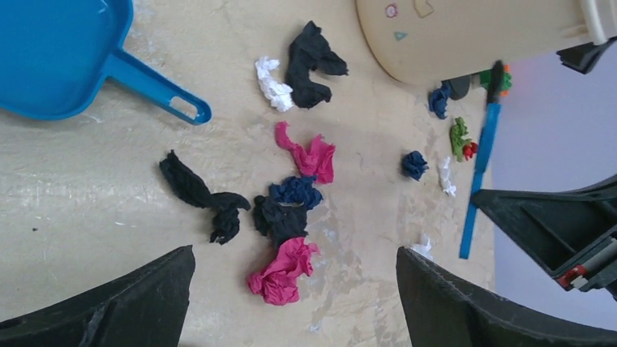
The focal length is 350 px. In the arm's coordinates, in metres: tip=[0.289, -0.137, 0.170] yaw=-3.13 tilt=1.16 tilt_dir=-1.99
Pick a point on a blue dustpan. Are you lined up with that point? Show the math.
Blue dustpan: at (44, 53)
Going straight down, the gripper lands at: (155, 250)
Offset right in the picture ≈ -0.081 m
Offset up in the picture ≈ 0.125 m
Picture right, in the arm's axes = (cos(yaw), sin(yaw)) = (cos(-3.13), sin(-3.13)) = (-1.000, -0.012)
Picture up, in the arm's axes = (-sin(yaw), cos(yaw)) = (0.012, -1.000)
Move = offset right × picture right + offset up × picture up = -0.081 × (-1.000, -0.012) + 0.125 × (0.012, -1.000) = (0.083, -0.124) m
Target = tip + move = (0.289, -0.137) + (0.083, -0.124) = (0.372, -0.261) m
Distance to move = √(0.083² + (-0.124)²) = 0.149 m
Lined up (within 0.02 m)? 0.149 ≥ 0.02, so no
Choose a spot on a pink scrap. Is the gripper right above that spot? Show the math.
Pink scrap: at (314, 160)
Going straight down, the gripper lands at: (155, 250)
Offset right in the picture ≈ 0.145 m
Offset up in the picture ≈ 0.092 m
Picture right, in the arm's axes = (cos(yaw), sin(yaw)) = (cos(-3.13), sin(-3.13)) = (-1.000, -0.012)
Picture up, in the arm's axes = (-sin(yaw), cos(yaw)) = (0.012, -1.000)
Move = offset right × picture right + offset up × picture up = 0.145 × (-1.000, -0.012) + 0.092 × (0.012, -1.000) = (-0.144, -0.094) m
Target = tip + move = (0.289, -0.137) + (-0.144, -0.094) = (0.145, -0.231) m
Distance to move = √((-0.144)² + (-0.094)²) = 0.172 m
Lined up (within 0.02 m)? 0.172 ≥ 0.02, so no
